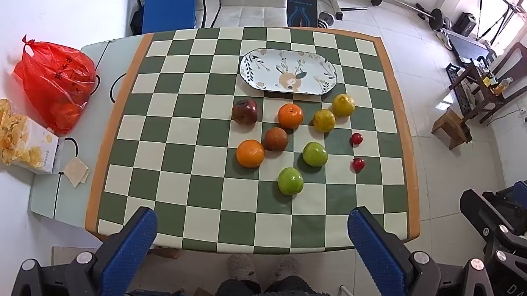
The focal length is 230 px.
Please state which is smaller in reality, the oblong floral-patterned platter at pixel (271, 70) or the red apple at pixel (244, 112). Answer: The red apple
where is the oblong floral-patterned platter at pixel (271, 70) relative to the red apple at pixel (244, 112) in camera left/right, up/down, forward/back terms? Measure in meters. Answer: Right: 0.075 m, up: 0.139 m, forward: 0.111 m
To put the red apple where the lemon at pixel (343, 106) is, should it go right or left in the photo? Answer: Right
